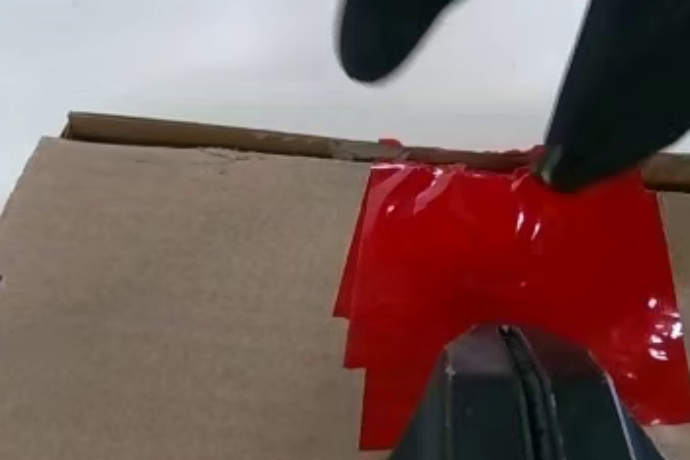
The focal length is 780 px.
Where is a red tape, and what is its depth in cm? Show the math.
Pixel: (408, 263)
Edges: (333, 310), (673, 281)
Apparent size = sqrt((673 - 333)**2 + (310 - 281)**2) = 341 px
Physical size ~ 4.8 cm
Distance = focal length * physical size / apparent size = 780 * 4.8 / 341 = 11.0 cm
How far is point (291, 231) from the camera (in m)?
0.11
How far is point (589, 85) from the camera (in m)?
0.10
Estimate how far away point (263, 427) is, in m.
0.10
